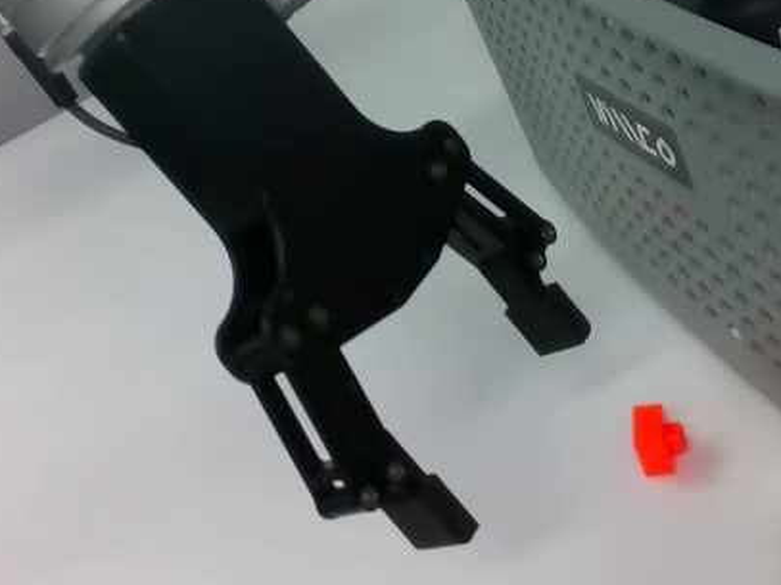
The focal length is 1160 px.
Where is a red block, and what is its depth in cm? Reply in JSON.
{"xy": [657, 438], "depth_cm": 36.1}
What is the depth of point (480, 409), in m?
0.416
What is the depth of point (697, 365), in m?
0.394
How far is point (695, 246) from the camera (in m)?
0.339
